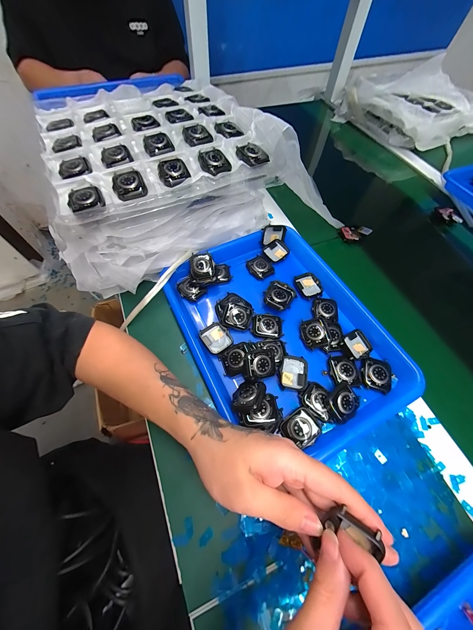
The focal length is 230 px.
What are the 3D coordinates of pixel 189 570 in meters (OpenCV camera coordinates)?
(-0.046, 0.249, 0.227)

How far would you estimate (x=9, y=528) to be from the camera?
8.65 inches

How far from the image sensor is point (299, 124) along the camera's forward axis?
0.822 metres

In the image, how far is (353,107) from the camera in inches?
25.24

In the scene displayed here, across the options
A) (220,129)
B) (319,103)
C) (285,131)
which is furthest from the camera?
(319,103)

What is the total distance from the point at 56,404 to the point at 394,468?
0.405 meters

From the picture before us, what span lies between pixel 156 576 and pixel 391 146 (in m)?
0.983

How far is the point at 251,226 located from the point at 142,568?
0.535 metres

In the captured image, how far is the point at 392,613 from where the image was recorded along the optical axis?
121mm

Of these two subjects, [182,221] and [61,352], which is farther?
[182,221]

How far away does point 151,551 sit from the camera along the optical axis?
340 mm

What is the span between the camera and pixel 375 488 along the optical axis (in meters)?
0.262

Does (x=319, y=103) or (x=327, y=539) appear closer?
(x=327, y=539)

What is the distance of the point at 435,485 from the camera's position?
264mm

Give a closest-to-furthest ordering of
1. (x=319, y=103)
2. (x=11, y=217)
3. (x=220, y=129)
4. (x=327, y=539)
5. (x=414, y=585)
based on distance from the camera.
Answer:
(x=327, y=539) < (x=414, y=585) < (x=220, y=129) < (x=319, y=103) < (x=11, y=217)

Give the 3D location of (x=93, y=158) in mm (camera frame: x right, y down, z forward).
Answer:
(-194, -214, 316)

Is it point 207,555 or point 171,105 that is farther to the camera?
point 171,105

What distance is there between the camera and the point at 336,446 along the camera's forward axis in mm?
258

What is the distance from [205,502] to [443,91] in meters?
1.022

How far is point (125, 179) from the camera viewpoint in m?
0.293

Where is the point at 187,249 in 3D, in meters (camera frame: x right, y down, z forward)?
(-0.078, -0.105, 0.370)

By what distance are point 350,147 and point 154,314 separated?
0.779 meters

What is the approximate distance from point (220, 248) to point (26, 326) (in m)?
0.273
